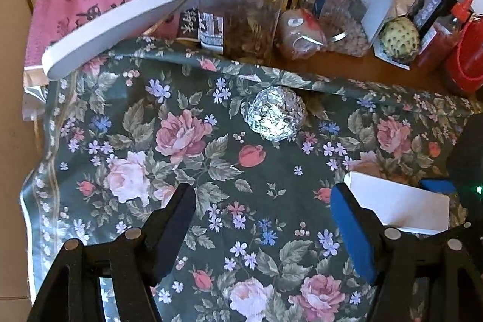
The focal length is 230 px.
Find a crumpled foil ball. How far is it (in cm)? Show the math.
Position in the image: (276, 117)
Opposite edges: (261, 136), (293, 90)
Size in the image = sqrt((293 - 261)^2 + (136 - 90)^2) = 56 px
Real size: about 5.6 cm
Distance from the camera = focal length * real size / size in the image = 230 * 5.6 / 56 = 23.0 cm
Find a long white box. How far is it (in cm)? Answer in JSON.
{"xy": [112, 31], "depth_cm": 19.3}
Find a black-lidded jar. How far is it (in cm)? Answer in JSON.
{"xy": [242, 1], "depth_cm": 18.9}
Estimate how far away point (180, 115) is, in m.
0.24
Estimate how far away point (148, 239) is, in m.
0.07
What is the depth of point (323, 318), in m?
0.17
